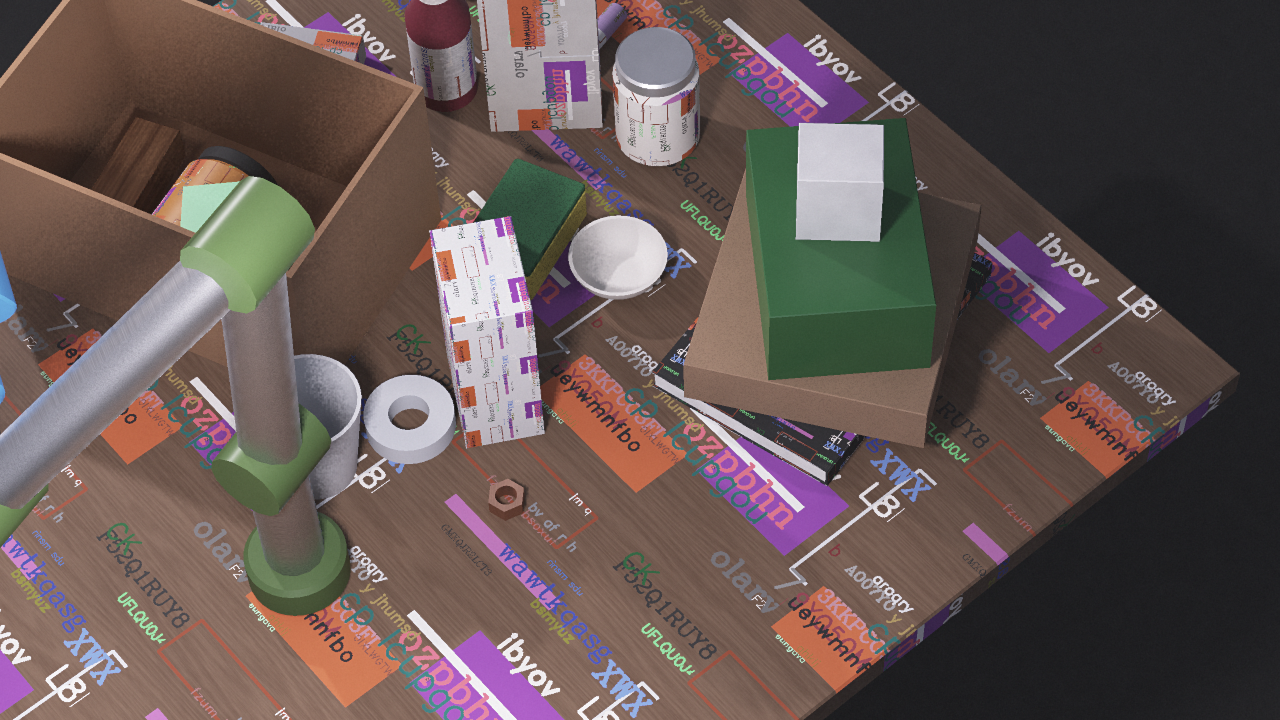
camera to the block at (x=142, y=165) distance pls
No need to be exact. 8 feet
Checking: how far is the nut at (x=502, y=491) from my camera right now? No need to be exact. 7 feet
Say whether the box at (x=488, y=331) is located less than 15 feet from the camera that shot this. Return a boolean. True
need distance the block at (x=142, y=165) to point (x=799, y=197)
No need to be exact. 2 feet
From the camera, how far is point (x=2, y=60)? No need to be exact. 11 feet
Find the distance between point (x=20, y=518) and the camera. No need to be exact. 6 feet
